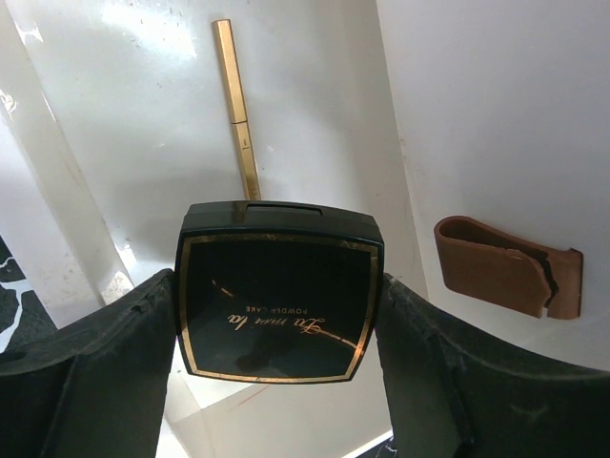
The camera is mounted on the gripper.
Of the gold tube and the compact, the one the claw is nearest to is the compact.
